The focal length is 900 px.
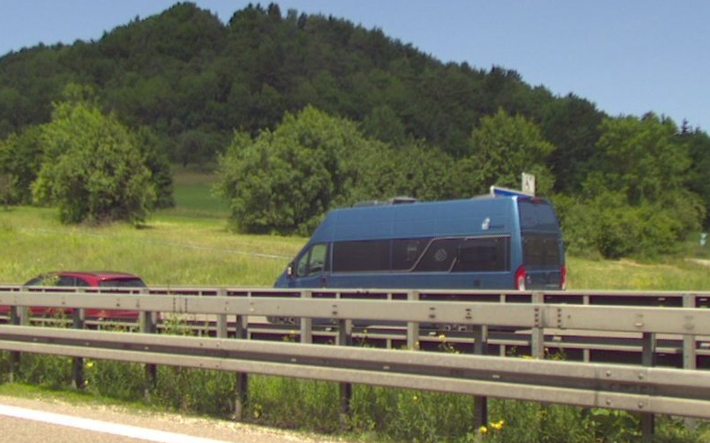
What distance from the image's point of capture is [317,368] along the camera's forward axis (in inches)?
315

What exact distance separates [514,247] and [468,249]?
6.34ft

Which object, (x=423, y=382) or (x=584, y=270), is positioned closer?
(x=423, y=382)

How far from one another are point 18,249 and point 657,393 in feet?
172

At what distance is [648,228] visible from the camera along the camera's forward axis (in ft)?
50.4

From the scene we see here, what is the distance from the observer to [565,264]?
621 inches

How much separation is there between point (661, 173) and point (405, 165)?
63.0ft

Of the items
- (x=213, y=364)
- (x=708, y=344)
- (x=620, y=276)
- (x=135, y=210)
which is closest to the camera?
(x=708, y=344)

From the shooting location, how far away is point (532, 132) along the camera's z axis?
68472 millimetres

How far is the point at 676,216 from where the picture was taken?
16.8 metres

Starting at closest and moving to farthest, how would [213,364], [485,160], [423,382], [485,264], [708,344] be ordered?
[423,382] < [708,344] < [213,364] < [485,264] < [485,160]

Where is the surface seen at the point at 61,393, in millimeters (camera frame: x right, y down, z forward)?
(-3460, 1961, 10243)

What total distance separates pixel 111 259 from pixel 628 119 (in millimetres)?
45736

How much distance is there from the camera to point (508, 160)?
69.0m

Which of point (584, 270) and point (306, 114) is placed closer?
point (584, 270)

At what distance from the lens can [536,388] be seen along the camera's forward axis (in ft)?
22.4

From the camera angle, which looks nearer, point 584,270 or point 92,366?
point 92,366

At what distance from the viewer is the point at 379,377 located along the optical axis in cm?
759

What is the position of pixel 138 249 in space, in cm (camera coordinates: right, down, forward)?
(-1145, 145, 4667)

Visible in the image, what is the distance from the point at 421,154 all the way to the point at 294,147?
1002cm

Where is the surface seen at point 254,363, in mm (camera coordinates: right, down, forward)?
(-948, 1293, 8364)

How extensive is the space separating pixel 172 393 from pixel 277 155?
62755mm

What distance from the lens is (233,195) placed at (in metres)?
75.0
